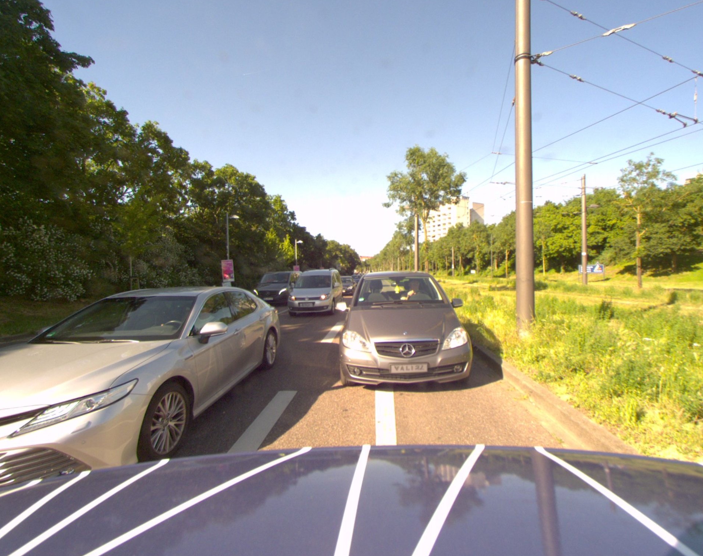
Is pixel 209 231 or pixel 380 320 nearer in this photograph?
pixel 380 320

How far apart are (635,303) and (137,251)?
83.0 ft

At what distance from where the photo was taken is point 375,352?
417cm

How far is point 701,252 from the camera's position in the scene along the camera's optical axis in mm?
35307

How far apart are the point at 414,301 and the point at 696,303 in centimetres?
1492

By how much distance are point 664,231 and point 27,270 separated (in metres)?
46.6

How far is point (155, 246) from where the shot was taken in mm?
19449

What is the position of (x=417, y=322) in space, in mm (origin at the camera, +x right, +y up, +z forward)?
(902, -599, 4512)

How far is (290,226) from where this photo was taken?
57.6 meters

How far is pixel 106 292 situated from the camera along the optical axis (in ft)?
58.7

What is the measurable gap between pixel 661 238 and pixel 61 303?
45278mm

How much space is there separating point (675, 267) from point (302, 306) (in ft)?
133

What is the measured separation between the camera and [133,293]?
19615 millimetres

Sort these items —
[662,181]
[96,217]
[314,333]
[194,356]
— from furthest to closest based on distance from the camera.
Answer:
1. [96,217]
2. [662,181]
3. [314,333]
4. [194,356]

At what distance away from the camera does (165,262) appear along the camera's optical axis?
24.2m

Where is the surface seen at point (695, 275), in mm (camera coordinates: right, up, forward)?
(33353, 218, 30930)

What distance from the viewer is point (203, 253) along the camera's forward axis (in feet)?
110

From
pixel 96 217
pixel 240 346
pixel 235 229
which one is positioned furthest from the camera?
pixel 235 229

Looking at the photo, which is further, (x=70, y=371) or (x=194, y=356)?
(x=194, y=356)

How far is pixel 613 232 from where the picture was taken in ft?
146

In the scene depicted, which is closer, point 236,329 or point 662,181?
point 236,329

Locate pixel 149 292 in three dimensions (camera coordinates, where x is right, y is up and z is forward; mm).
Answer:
(-11960, -877, 20630)

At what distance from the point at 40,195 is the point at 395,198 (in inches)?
609
